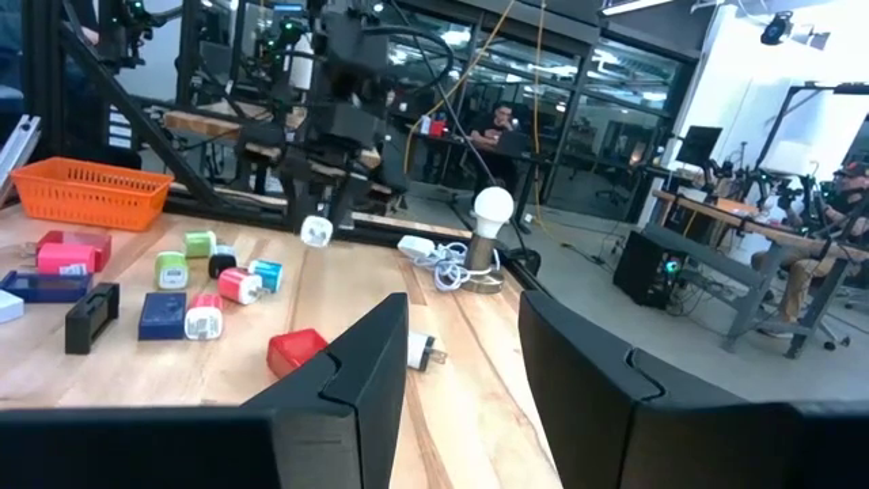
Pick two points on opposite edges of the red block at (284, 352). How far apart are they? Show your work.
Physical span ≈ 4.9 cm
Opposite edges: (267, 364), (316, 332)
Apparent span = √((316 − 267)² + (364 − 332)²) = 59 px
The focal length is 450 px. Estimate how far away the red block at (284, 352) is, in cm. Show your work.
Distance = focal length × physical span ÷ apparent span = 450 × 4.9 ÷ 59 = 37.4 cm
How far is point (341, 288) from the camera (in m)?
0.572
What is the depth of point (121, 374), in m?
0.341
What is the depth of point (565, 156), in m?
4.432
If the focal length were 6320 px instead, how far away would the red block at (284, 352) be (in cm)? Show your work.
Distance = focal length × physical span ÷ apparent span = 6320 × 4.9 ÷ 59 = 524.9 cm
